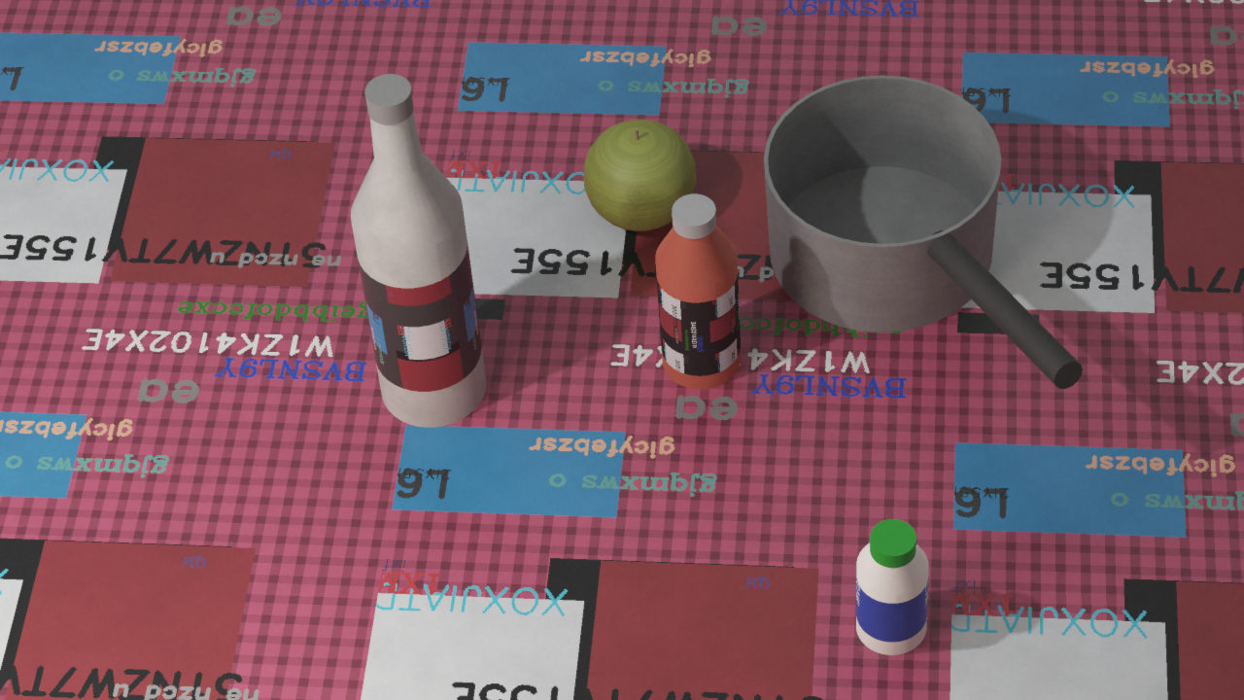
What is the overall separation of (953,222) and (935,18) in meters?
0.222

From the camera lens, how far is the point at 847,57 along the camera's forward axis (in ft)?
8.073

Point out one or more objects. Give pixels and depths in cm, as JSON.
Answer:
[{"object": "pot", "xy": [893, 192], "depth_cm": 236.0}]

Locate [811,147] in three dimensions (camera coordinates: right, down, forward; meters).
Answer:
(0.141, -0.151, 2.340)

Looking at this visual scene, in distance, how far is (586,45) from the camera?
248.5 cm

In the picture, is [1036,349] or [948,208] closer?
[1036,349]

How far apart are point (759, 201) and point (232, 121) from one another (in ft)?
1.382

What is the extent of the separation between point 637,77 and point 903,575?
0.579m

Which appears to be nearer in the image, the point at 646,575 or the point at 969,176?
the point at 646,575

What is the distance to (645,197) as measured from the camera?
2.300 m

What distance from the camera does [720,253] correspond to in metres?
2.166

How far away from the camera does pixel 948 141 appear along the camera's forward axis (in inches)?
91.78

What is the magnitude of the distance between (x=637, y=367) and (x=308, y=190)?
31.3 cm

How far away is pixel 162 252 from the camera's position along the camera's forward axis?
2.366m

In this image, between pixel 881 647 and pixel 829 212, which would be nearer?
pixel 881 647

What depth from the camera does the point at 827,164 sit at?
2.365 metres

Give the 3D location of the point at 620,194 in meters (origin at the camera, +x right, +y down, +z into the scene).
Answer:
(-0.001, -0.113, 2.302)

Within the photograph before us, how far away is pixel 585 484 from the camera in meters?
2.201
